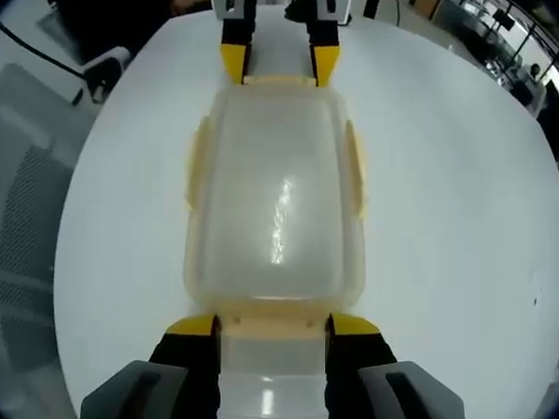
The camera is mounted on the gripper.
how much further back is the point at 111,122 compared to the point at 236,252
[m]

0.046 m farther.

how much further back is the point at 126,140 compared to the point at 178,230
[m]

0.023 m farther.

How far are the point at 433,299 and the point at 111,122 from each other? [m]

0.340 m

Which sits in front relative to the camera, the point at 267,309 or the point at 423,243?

That would be the point at 267,309.

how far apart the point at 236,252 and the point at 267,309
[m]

My estimate is 0.037 m.

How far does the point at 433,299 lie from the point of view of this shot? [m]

It's about 0.126 m away.

